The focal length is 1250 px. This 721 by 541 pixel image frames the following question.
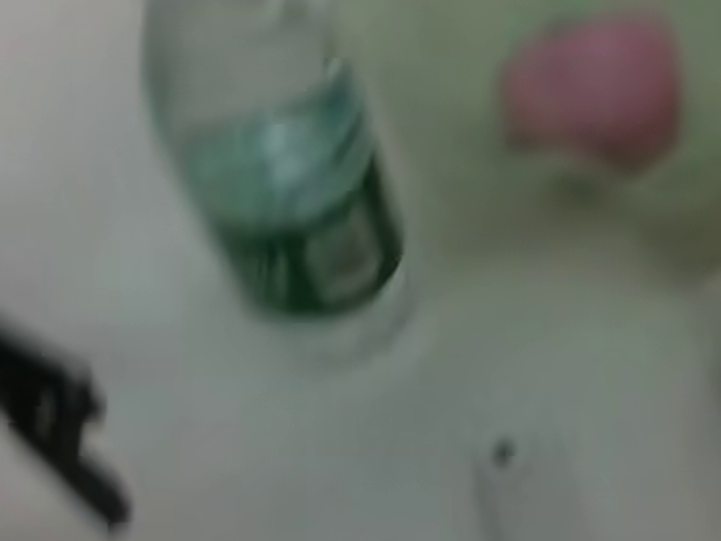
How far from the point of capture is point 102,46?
1.779 feet

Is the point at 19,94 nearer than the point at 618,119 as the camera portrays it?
No

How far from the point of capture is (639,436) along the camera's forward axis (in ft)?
1.273

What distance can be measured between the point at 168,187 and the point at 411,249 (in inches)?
3.98

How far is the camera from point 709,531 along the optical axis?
36.6cm

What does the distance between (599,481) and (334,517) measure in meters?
0.083

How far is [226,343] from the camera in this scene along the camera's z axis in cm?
43.8

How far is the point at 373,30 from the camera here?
46.0cm

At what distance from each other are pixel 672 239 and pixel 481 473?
0.110 meters

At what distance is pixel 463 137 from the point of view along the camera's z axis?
0.455 metres

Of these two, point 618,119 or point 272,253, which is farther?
point 618,119

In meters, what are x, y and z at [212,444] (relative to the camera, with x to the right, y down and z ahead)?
(-0.048, 0.057, 0.414)

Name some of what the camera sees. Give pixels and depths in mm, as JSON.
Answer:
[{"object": "bottle", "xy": [274, 146], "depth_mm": 340}]

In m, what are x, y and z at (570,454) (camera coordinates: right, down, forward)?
(0.066, 0.058, 0.389)

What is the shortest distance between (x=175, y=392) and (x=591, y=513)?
0.146 metres

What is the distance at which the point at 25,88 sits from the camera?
0.535m

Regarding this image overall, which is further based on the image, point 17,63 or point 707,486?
point 17,63

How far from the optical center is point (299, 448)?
40.7 centimetres
